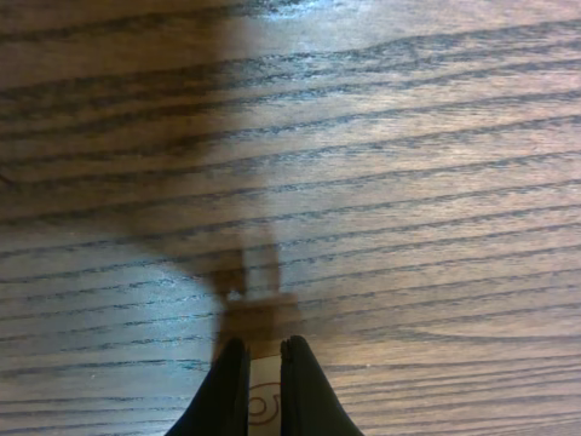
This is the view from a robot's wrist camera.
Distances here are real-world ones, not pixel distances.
The distance separating pixel 122,290 and pixel 338,128 is roughly 0.06 m.
Pixel 338,128 has a depth from the camera of 0.09 m.
The camera depth at pixel 122,290 is 0.09 m.
Of pixel 327,313 and pixel 285,150, the camera is closer to pixel 285,150.
